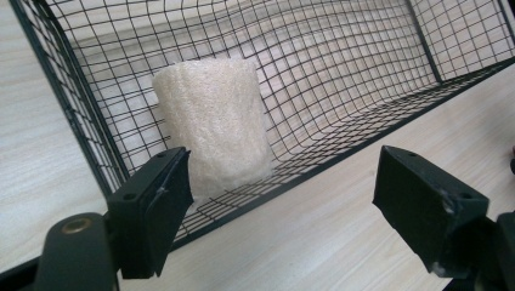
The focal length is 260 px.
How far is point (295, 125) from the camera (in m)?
0.24
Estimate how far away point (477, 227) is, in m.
0.06
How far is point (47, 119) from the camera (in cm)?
16.7
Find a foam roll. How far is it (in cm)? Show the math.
Position in the image: (207, 89)
Edge pixels: (199, 61), (236, 186)
Span in pixels = sqrt((236 - 199)^2 + (186 - 61)^2) = 130 px
Physical span: about 7.3 cm
Depth = focal length * physical span / span in pixels = 260 * 7.3 / 130 = 14.6 cm
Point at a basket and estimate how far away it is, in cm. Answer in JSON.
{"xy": [363, 62], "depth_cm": 28.2}
